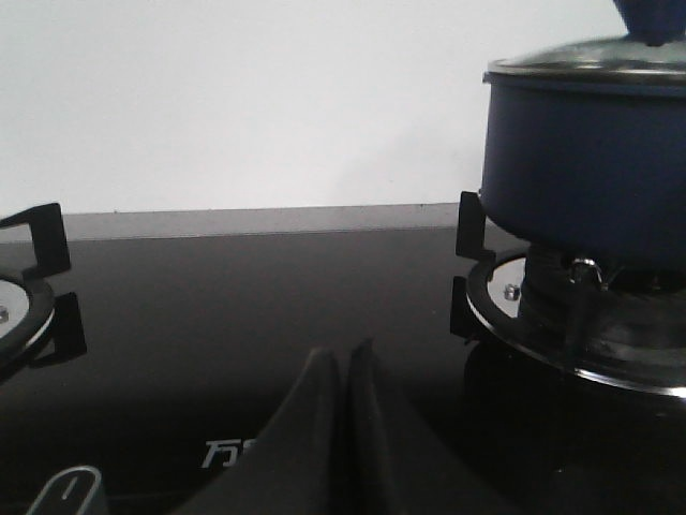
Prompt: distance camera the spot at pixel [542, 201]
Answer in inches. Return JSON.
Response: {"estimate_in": 11}

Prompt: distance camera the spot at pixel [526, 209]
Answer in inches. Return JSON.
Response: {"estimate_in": 11}

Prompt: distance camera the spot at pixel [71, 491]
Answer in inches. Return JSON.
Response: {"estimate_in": 6}

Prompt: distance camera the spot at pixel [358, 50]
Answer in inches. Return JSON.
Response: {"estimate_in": 20}

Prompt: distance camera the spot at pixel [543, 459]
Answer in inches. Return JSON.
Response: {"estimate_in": 9}

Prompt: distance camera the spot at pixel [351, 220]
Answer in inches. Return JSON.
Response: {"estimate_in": 20}

